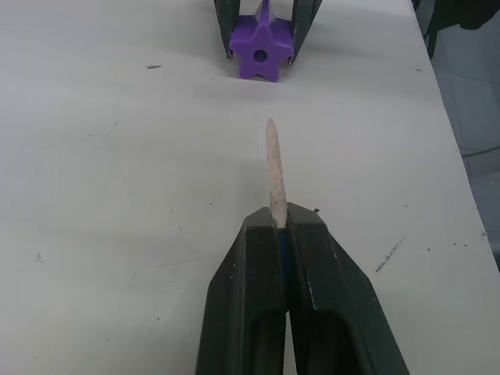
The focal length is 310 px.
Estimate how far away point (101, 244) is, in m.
0.113
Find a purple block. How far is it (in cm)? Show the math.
Location: (261, 38)
Endpoints: (231, 36), (293, 43)
Size in pixels = √((293 − 231)² + (43 − 36)²) = 62 px
Physical size ≈ 3.2 cm
Depth = focal length × physical size / size in pixels = 310 × 3.2 / 62 = 16.0 cm
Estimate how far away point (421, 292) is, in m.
0.110
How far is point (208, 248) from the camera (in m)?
0.113
